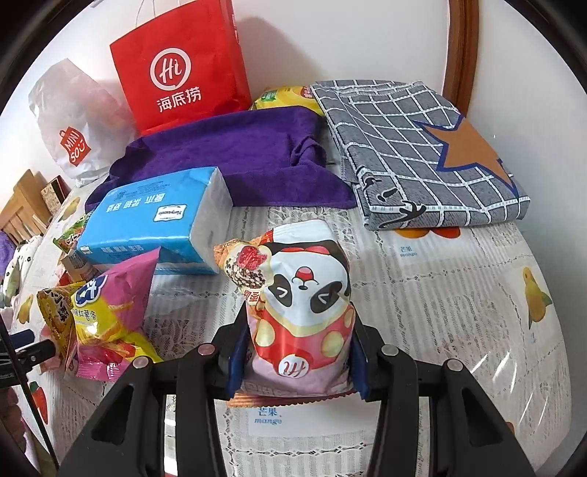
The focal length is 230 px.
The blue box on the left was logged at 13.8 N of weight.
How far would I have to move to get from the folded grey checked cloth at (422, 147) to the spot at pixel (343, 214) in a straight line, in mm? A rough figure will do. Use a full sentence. From the folded grey checked cloth at (422, 147) to the spot at pixel (343, 214) it is 168 mm.
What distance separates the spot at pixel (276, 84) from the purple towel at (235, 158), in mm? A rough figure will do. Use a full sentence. The direct distance between the spot at pixel (276, 84) and the purple towel at (235, 158) works out to 250 mm.
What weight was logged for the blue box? The blue box was logged at 13.8 N.
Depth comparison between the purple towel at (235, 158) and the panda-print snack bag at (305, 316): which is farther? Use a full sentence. Of the two, the purple towel at (235, 158) and the panda-print snack bag at (305, 316), the farther is the purple towel.
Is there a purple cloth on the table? Yes, toward the back.
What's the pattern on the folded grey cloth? It has a grid of light lines on dark grey, with a brown star edged in blue.
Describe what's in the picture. A black gripper reaches over a table with a patterned cover, holding or hovering at a colourful panda-face packet, with snack packets, a blue box, folded cloths and shopping bags around it.
